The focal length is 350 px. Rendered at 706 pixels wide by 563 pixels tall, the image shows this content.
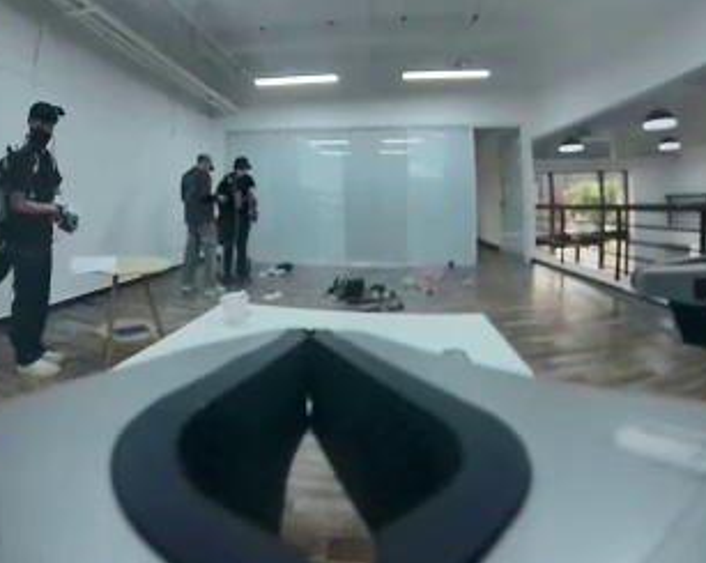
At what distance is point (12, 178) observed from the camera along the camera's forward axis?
1.295 meters

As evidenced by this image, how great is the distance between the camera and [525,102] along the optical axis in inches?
197.24

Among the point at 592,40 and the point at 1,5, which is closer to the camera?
the point at 1,5

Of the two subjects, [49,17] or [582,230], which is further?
[582,230]

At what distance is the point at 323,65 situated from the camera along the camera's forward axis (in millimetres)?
4931

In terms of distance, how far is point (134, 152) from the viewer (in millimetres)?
3324

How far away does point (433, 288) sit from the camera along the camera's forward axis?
4358 millimetres

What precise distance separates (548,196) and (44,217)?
6.909 metres

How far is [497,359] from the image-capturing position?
2.744ft

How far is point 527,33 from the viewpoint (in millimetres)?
4038

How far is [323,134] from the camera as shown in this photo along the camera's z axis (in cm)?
525.2

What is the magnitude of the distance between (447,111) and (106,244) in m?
5.184

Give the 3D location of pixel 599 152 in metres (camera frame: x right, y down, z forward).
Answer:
(4.598, -2.037, 5.551)

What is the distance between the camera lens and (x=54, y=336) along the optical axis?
2.184m

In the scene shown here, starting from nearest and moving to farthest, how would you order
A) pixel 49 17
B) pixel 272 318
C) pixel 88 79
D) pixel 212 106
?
pixel 272 318
pixel 49 17
pixel 88 79
pixel 212 106

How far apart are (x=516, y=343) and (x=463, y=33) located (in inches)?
159.97

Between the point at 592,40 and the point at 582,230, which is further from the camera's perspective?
the point at 582,230

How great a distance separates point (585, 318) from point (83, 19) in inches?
200.78

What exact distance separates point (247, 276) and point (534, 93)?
17.189ft

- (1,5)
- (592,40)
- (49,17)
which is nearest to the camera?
(1,5)

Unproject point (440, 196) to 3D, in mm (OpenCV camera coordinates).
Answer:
(1414, -1301, 5430)

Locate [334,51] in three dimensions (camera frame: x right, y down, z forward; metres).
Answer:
(-0.213, -3.616, 4.708)

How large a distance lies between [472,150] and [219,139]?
168.32 inches
